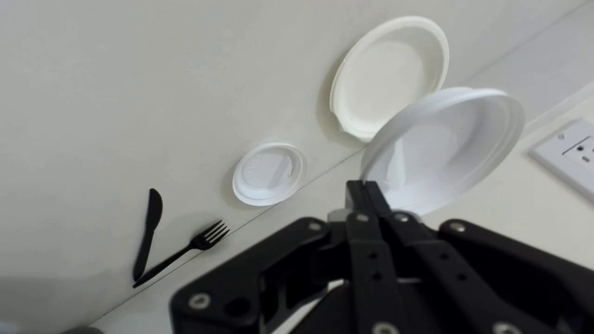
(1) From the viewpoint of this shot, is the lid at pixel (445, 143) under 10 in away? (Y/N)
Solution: Y
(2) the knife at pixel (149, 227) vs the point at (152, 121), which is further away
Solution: knife at pixel (149, 227)
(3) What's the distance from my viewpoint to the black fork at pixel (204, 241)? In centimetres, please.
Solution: 43.5
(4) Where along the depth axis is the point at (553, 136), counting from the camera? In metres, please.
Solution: 0.367
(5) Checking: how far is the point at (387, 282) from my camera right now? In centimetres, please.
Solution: 8.6
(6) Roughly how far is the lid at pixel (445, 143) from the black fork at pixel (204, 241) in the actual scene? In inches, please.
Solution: 13.2
